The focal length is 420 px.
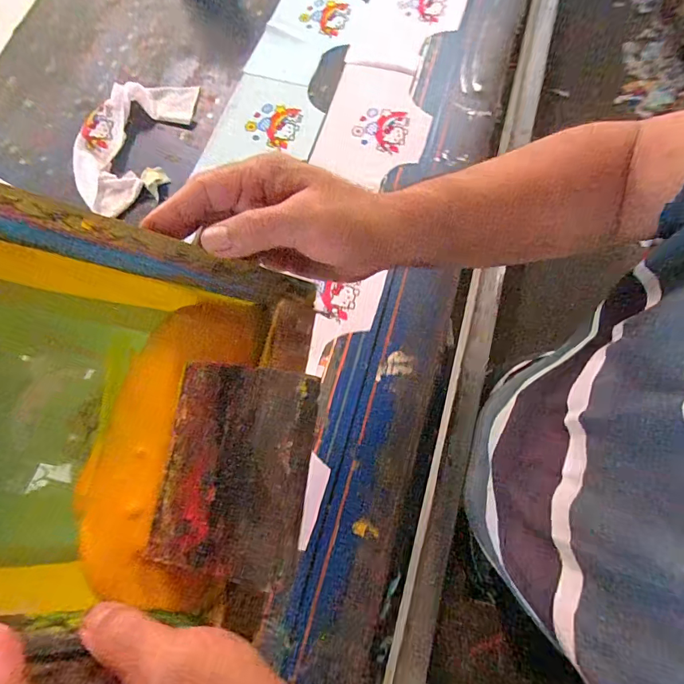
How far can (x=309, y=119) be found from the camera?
0.63 metres

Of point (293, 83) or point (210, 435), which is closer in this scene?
point (210, 435)

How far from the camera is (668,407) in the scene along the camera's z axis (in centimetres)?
25.7

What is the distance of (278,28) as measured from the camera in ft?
2.23

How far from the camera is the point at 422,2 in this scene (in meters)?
0.67

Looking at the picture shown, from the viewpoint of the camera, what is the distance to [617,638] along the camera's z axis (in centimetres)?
24.7

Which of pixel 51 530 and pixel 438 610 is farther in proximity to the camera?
pixel 438 610

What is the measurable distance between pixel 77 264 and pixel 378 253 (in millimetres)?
196

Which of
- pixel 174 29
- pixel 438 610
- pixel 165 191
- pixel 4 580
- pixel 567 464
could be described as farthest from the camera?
pixel 174 29

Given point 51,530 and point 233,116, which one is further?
point 233,116

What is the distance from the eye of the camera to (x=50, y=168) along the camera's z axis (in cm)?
62.2

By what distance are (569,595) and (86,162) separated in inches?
29.88

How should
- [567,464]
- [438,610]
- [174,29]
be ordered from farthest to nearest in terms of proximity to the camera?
[174,29] > [438,610] > [567,464]

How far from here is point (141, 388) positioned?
0.27 m

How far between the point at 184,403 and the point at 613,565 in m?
0.29

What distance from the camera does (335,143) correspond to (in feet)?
2.01

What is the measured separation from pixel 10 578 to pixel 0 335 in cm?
13.5

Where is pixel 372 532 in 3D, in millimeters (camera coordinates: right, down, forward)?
(33, 208, 456)

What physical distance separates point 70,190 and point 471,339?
590 millimetres

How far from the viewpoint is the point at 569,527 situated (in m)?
0.30

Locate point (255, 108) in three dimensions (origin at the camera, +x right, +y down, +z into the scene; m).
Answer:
(-0.132, -0.357, 0.637)

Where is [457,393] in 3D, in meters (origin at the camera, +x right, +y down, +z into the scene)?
(0.137, 0.062, 0.494)

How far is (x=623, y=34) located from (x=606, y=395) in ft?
6.88
